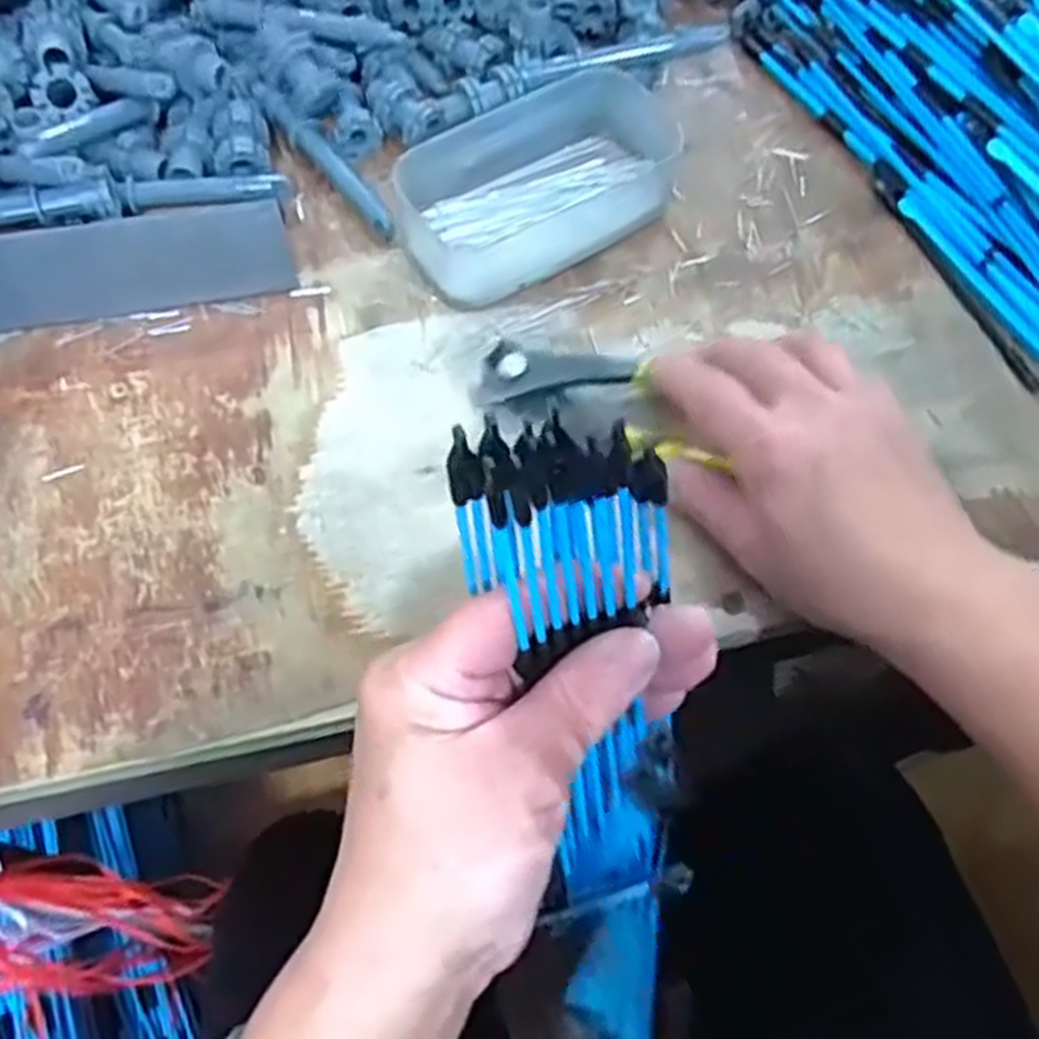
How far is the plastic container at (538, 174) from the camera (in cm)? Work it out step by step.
Endpoints: (405, 248), (675, 122)
Real span ≈ 12.8 cm
Span in the image = √((675 - 405)² + (248 - 122)²) = 298 px
Focal length ≈ 970 px
Distance = focal length × real span / span in the image = 970 × 12.8 / 298 = 41.7 cm
